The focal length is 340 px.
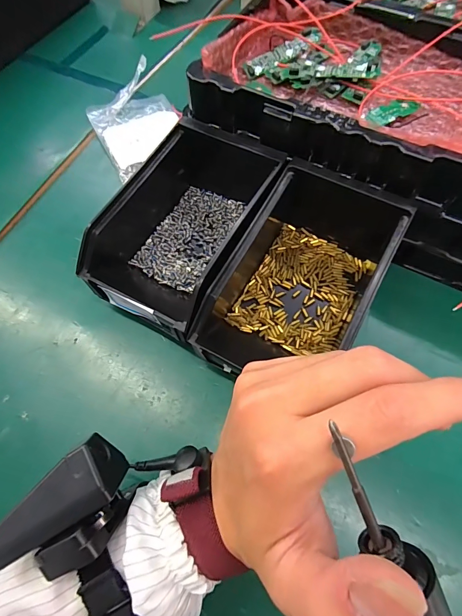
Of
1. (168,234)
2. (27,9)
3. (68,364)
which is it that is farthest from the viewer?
(27,9)

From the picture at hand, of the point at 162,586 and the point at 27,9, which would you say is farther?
the point at 27,9

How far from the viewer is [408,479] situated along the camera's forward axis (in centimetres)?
25.1

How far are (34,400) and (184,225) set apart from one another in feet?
0.674

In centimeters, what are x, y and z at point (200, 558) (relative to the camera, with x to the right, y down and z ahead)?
(-1.5, 12.1, 16.5)

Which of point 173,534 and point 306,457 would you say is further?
point 173,534

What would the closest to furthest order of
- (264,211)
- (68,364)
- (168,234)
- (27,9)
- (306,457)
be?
(306,457), (264,211), (68,364), (168,234), (27,9)

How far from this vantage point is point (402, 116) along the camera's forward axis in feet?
0.973

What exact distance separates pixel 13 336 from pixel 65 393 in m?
0.076

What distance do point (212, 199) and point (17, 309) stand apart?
0.213 m

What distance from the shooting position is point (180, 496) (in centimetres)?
16.6

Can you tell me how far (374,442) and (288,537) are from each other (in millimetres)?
49

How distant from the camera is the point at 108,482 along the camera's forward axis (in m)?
0.168

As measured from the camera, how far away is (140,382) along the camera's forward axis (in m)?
0.284

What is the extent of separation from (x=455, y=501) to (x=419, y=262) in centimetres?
19.7

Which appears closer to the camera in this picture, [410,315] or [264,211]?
[264,211]

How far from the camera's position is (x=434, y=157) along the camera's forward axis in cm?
23.9

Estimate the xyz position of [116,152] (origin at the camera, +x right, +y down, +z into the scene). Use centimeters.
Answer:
(-12.7, -17.4, 38.1)

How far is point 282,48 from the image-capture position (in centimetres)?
32.9

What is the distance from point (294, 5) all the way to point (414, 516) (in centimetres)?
44.9

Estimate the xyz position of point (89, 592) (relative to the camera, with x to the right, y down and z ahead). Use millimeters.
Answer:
(-69, 138, 166)

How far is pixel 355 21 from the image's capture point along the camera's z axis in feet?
1.074

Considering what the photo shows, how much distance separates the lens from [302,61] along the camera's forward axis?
0.331 meters
